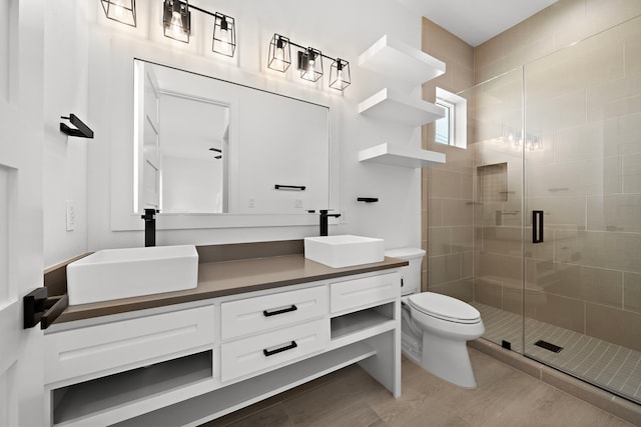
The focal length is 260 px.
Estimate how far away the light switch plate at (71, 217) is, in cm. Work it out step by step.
Opposite edges: (71, 200), (71, 231)
Actual size ≈ 12.8 cm
Apparent size = 231 − 200 = 31 px
Depth = focal length × actual size ÷ apparent size = 260 × 12.8 ÷ 31 = 107.4 cm
